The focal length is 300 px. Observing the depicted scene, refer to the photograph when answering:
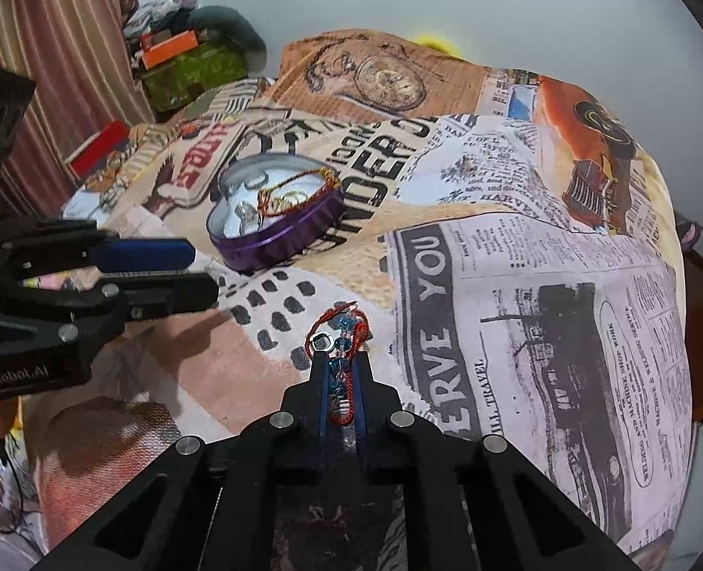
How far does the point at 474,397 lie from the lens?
4.61 inches

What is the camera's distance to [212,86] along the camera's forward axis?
118.9 cm

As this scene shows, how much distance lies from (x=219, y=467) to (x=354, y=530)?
0.056 m

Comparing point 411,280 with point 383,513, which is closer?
point 383,513

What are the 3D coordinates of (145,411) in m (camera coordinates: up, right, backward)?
(-0.056, -0.090, -0.101)

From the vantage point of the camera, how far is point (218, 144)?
0.285m

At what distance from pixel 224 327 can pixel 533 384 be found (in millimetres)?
156

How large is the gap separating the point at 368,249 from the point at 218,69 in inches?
65.53

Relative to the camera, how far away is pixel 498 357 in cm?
13.2

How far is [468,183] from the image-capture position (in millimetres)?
222

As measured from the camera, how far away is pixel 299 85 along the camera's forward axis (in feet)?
1.436

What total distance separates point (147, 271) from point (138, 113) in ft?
5.968

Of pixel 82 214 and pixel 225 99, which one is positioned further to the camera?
pixel 225 99

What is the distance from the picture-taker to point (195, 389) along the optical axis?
0.366 feet

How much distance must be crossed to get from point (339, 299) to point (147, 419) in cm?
10.8

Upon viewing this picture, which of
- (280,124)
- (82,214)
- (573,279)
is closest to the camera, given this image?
(573,279)

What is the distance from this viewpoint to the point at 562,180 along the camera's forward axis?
0.269 meters

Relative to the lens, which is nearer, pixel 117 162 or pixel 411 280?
pixel 411 280

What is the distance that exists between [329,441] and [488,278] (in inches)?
4.56

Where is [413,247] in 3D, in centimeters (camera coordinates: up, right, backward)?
(2.1, 3.4, -16.1)

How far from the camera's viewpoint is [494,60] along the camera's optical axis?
0.882 metres

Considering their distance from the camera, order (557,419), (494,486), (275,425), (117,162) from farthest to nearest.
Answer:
(117,162), (557,419), (275,425), (494,486)

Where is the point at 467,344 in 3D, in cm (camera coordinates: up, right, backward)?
(-2.8, 5.7, -13.6)
